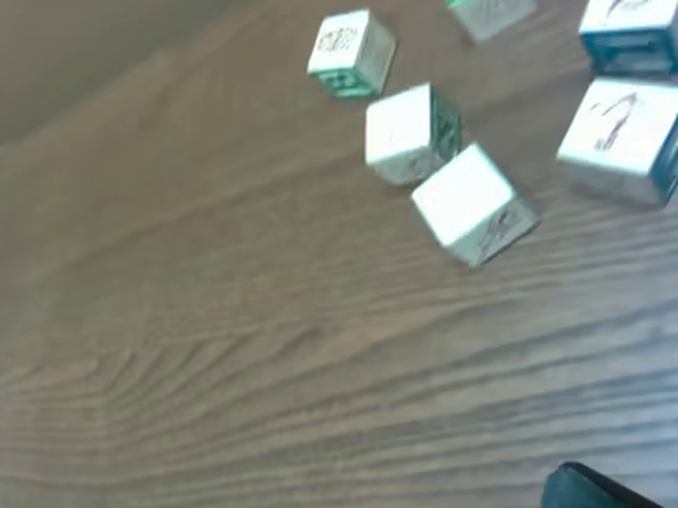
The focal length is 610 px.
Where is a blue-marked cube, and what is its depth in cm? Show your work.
Position in the image: (357, 42)
Edge pixels: (340, 95), (366, 10)
Span in pixels = √((366 − 340)² + (95 − 10)²) = 89 px
True span ≈ 4.4 cm
Distance from the camera = focal length × true span ÷ span in pixels = 610 × 4.4 ÷ 89 = 30.2 cm
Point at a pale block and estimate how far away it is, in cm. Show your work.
Position in the image: (411, 144)
Edge pixels: (367, 153), (457, 118)
Span in pixels = √((457 − 367)² + (153 − 118)²) = 97 px
True span ≈ 4.3 cm
Distance from the camera = focal length × true span ÷ span in pixels = 610 × 4.3 ÷ 97 = 27.0 cm
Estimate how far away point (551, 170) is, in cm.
24.0
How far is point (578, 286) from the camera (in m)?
0.22
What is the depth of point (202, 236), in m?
0.38
